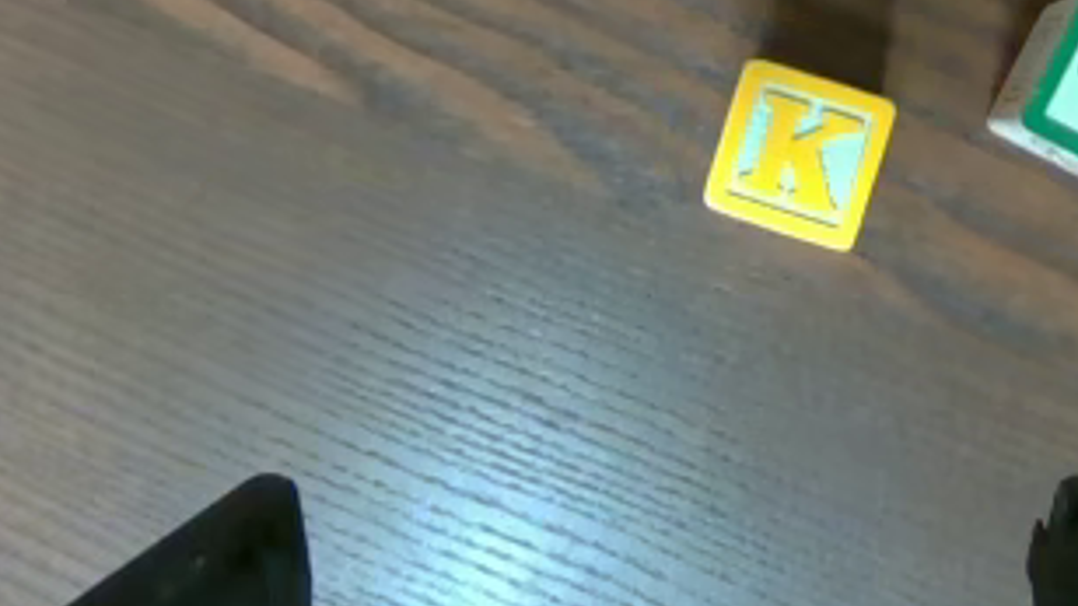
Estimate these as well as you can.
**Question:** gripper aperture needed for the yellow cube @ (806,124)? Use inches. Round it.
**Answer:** About 1 inch

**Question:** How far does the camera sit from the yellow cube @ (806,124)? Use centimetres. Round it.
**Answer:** About 22 centimetres

